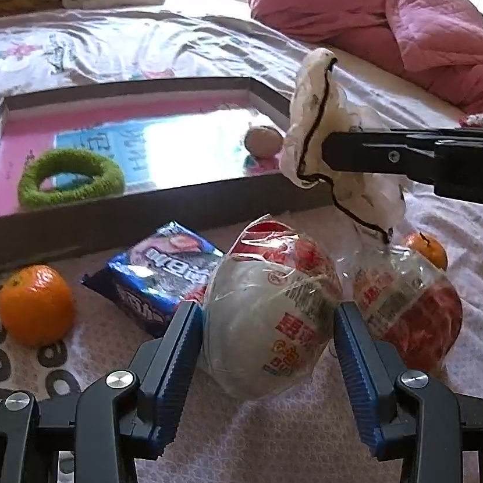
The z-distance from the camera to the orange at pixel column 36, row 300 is 5.2 inches.
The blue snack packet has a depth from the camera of 6.5 inches.
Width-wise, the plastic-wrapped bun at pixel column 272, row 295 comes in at 1.8 inches.
